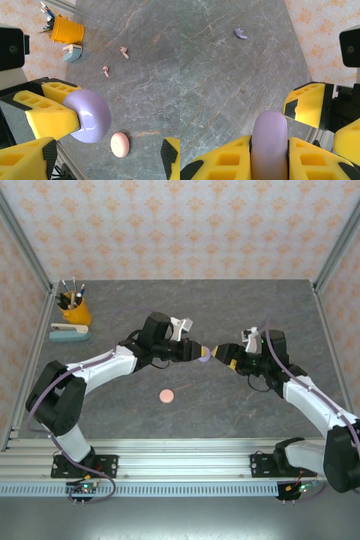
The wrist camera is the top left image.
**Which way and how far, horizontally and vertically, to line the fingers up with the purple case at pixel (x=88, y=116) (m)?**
Left: 0.016 m and up: 0.002 m

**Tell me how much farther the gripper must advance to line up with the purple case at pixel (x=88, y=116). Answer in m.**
0.026 m

